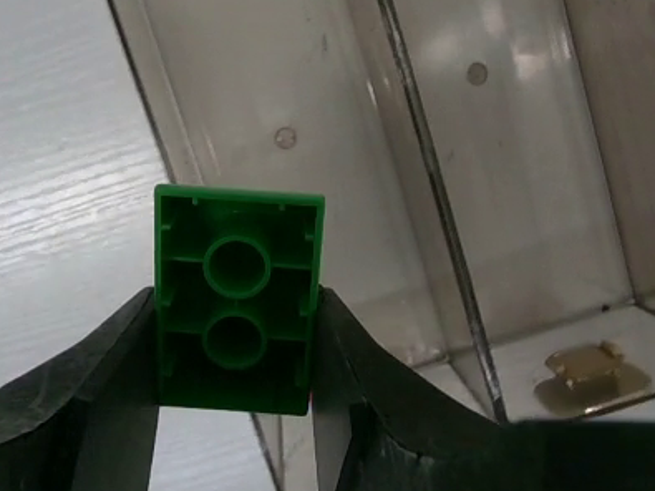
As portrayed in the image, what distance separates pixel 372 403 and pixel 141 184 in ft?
0.635

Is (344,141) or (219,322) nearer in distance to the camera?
(219,322)

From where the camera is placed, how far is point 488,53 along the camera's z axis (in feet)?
0.847

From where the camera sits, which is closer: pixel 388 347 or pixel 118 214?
pixel 118 214

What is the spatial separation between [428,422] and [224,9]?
0.679 feet

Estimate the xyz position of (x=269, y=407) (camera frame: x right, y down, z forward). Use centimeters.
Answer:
(-1.3, 3.5, 14.0)

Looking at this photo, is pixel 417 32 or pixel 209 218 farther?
pixel 417 32

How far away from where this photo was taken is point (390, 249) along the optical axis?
10.63 inches

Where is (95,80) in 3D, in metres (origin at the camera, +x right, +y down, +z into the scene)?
(-0.091, -0.064, 0.244)

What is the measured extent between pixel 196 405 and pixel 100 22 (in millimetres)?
168

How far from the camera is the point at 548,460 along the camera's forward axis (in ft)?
0.113

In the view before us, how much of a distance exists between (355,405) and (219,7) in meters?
0.200

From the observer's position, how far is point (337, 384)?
0.298ft

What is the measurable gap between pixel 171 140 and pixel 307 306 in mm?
143

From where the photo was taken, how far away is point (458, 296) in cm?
27.6

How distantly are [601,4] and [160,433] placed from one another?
0.797 ft

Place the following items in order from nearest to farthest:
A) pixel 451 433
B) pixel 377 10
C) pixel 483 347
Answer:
1. pixel 451 433
2. pixel 483 347
3. pixel 377 10

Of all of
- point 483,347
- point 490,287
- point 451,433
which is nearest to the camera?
point 451,433

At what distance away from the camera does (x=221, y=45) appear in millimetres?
246

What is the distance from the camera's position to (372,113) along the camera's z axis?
258mm

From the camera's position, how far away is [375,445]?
6.4 centimetres

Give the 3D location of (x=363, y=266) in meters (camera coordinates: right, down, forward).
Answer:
(0.014, 0.008, 0.270)

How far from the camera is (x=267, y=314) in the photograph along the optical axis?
0.444 ft
